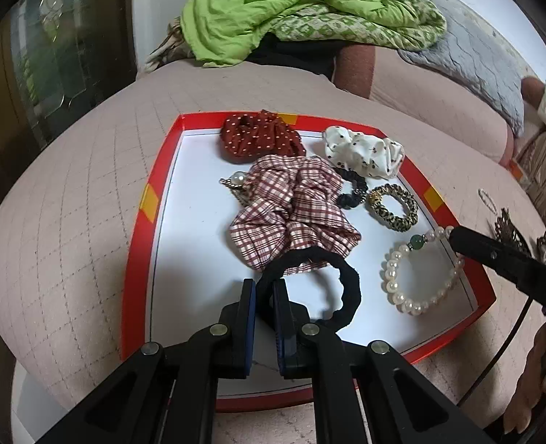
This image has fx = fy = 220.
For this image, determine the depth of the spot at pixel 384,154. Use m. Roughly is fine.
The spot at pixel 384,154 sits about 0.19 metres away.
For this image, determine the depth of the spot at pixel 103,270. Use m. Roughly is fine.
The spot at pixel 103,270 sits about 0.12 metres away.
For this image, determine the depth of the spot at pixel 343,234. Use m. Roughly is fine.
The spot at pixel 343,234 sits about 0.14 metres away.
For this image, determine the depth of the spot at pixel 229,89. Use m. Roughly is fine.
The spot at pixel 229,89 sits about 0.38 metres away.
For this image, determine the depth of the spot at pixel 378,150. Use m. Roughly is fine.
The spot at pixel 378,150 sits about 0.19 metres away.
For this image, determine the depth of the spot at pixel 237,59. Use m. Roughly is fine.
The spot at pixel 237,59 sits about 0.47 metres away.
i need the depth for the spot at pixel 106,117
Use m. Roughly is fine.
Roughly 0.29 metres.
